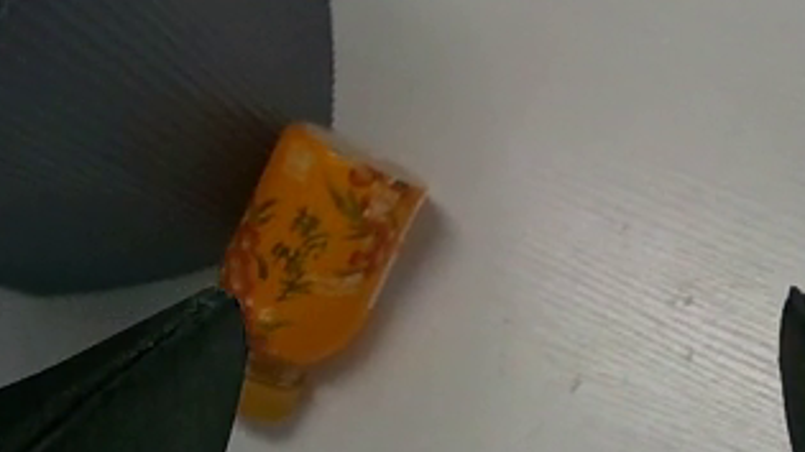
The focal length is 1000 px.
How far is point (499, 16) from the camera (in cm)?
47.6
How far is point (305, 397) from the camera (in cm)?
43.3
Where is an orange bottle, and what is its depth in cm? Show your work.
Location: (323, 231)
Endpoints: (230, 246), (368, 313)
Span in pixels = √((368 − 230)² + (313 − 246)²) = 153 px
Physical span ≈ 6.0 cm
Distance = focal length × physical span ÷ span in pixels = 1000 × 6.0 ÷ 153 = 39.2 cm
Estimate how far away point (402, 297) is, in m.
0.44
